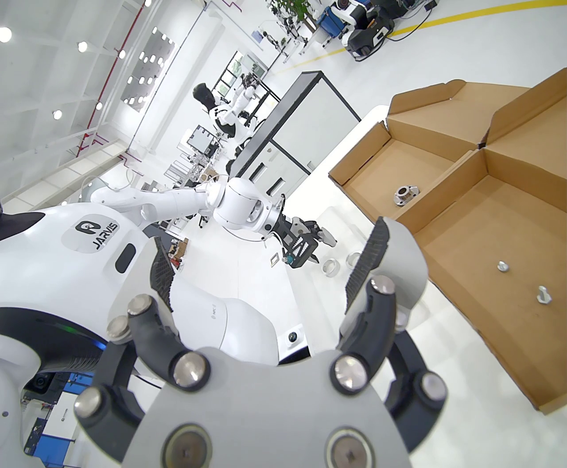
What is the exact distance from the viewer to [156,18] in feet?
12.748

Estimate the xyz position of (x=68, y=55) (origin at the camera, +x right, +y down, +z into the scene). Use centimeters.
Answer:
(-353.2, -293.0, 334.8)

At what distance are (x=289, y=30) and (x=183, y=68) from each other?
89.50 inches

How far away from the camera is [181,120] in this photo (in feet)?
16.031

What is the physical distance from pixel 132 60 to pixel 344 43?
14.009 ft

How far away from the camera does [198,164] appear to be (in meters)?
4.229

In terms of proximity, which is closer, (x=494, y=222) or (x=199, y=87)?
(x=494, y=222)

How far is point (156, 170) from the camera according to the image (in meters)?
5.561

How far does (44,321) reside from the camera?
0.862 feet

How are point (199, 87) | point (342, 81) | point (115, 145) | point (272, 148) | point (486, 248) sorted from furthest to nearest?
point (115, 145), point (342, 81), point (199, 87), point (272, 148), point (486, 248)

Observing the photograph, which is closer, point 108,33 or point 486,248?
point 486,248

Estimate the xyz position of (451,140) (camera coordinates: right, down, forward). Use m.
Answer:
(0.362, -0.170, 0.404)

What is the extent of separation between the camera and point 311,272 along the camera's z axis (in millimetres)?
609

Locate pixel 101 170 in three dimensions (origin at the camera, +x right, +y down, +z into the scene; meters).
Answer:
(-4.126, -1.291, 5.008)

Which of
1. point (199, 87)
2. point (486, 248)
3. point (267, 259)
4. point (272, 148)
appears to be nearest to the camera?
point (486, 248)

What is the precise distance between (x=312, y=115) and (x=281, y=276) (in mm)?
1335

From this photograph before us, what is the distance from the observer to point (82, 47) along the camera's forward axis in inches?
136.45

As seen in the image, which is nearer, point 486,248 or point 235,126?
point 486,248

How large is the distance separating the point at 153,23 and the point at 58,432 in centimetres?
678.1

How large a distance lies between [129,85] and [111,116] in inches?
36.98

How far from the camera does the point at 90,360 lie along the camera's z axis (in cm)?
32.5

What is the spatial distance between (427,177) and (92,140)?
7011 millimetres

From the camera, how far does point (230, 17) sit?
397.5 centimetres
